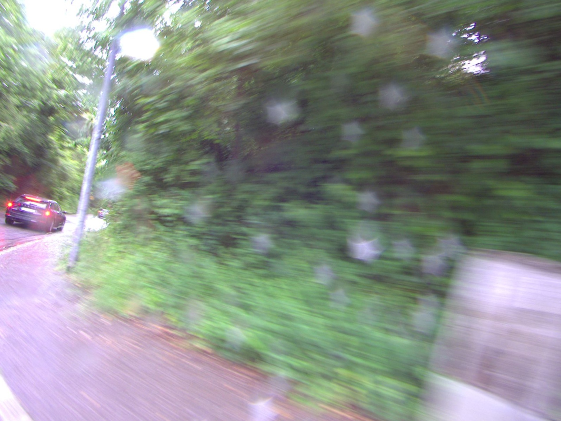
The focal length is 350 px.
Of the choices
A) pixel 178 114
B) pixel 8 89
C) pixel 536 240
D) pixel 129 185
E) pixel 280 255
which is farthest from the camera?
pixel 8 89

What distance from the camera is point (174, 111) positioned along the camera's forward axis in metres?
5.05

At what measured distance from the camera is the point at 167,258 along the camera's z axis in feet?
18.7

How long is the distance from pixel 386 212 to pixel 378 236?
1.00 ft

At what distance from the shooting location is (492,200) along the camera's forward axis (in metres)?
4.01

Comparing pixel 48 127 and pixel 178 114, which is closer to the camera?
pixel 178 114

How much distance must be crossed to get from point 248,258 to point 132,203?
3193 mm

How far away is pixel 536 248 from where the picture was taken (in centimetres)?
286

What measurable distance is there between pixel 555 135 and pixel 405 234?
1.47 m

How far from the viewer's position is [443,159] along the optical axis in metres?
3.40

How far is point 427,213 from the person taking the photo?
3.66 metres

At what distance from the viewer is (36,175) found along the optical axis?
1114 inches

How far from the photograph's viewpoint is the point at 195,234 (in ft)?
18.4

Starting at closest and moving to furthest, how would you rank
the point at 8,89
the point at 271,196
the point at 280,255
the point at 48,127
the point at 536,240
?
the point at 536,240
the point at 280,255
the point at 271,196
the point at 8,89
the point at 48,127

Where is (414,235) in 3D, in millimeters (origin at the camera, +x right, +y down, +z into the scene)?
(1431, 260, 3698)

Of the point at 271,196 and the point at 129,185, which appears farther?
the point at 129,185

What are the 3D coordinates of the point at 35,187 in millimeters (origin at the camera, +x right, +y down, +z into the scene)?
(-22194, -2035, 31187)

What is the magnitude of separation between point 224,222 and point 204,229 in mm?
859

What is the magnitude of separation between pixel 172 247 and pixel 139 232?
1869 mm

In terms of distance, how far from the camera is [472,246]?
346 cm

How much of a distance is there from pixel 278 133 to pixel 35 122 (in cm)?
2448

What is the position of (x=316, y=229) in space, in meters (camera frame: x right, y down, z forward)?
(0.42, 0.22, 4.09)

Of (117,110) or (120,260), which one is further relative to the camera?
(117,110)
